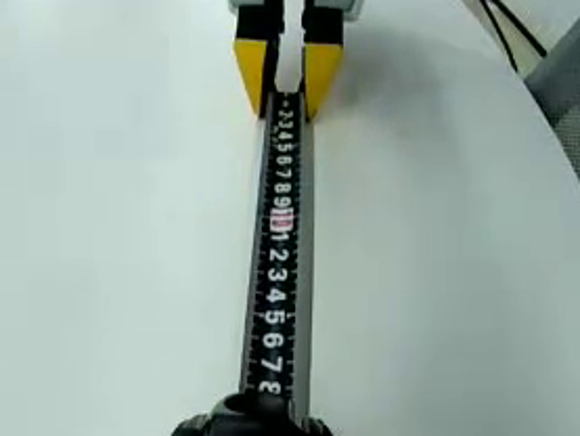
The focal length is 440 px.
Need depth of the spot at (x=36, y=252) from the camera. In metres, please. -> Approximately 0.211 metres
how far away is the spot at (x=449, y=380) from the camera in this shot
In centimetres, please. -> Approximately 17.5 centimetres
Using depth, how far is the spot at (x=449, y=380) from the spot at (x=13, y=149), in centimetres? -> Approximately 30.3 centimetres
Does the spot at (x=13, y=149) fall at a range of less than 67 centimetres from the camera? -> Yes
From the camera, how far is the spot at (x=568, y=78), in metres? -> Approximately 0.299 metres
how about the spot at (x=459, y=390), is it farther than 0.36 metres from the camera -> No
